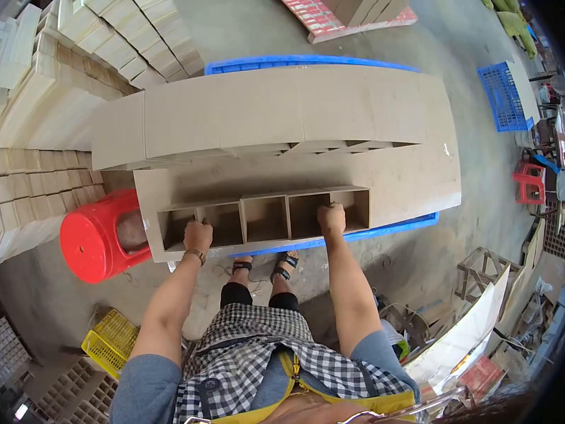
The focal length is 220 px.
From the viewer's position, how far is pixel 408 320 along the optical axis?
46.37 inches

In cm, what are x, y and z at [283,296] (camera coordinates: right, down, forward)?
(1.0, 34.6, 84.1)

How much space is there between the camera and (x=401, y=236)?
118.4 cm

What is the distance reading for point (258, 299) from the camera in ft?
3.713

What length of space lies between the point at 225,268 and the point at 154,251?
0.538m

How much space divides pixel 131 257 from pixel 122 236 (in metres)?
0.358

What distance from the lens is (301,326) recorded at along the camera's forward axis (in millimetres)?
609

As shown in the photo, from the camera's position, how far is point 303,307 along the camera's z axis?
1.198m

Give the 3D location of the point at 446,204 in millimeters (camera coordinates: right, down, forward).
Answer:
(674, -23, 696)

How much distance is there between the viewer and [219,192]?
59.2 cm

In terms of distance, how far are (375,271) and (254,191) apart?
982 mm

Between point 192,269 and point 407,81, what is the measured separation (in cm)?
89.7

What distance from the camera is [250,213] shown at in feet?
1.949

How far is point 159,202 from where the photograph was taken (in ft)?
1.913

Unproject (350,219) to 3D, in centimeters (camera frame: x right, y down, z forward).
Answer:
(20.9, 2.3, 64.1)

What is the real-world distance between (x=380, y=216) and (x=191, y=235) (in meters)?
0.582

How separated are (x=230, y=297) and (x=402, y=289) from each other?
1180 mm

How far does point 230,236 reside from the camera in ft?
2.771
